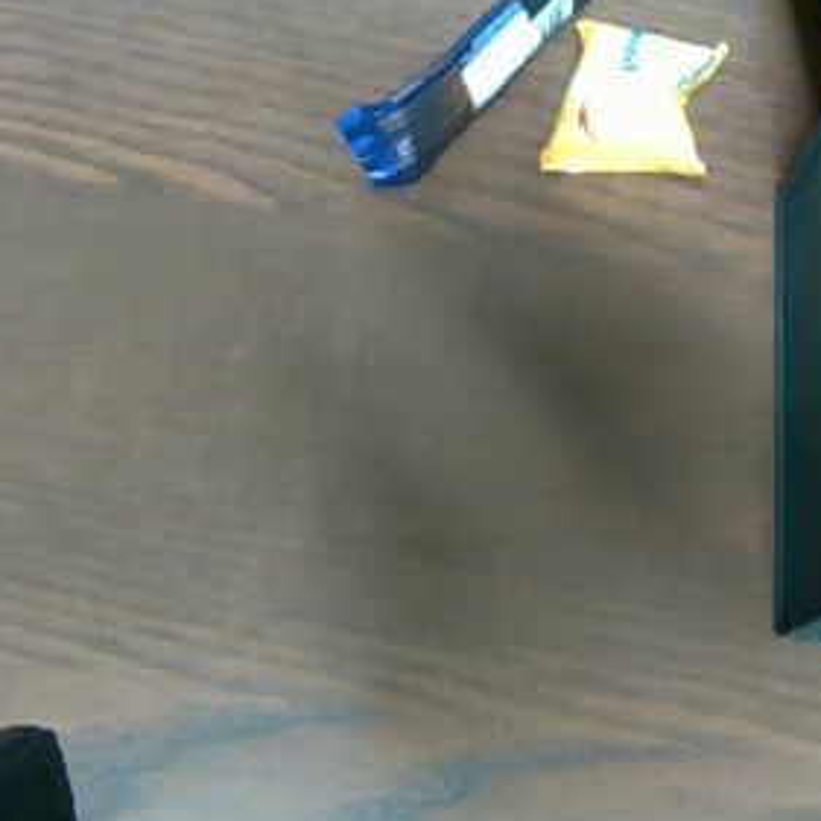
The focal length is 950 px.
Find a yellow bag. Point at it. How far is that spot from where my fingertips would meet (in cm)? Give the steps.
Where the fingertips would meet: pixel (489, 784), depth ≈ 9.5 cm
Yellow bag: pixel (623, 130), depth ≈ 36.4 cm
Ahead = object depth - fingertip depth = 36.4 - 9.5 = 26.9 cm
Right of the fingertips ≈ 4.9 cm
Down from the fingertips ≈ -15.6 cm
Total distance = √(ahead² + right² + down²) = √(26.9² + 4.9² + (-15.6)²) = 31.5 cm
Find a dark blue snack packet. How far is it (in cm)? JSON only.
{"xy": [395, 130], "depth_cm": 35.3}
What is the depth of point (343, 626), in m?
0.314
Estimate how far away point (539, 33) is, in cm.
38.5
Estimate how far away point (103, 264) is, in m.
0.352
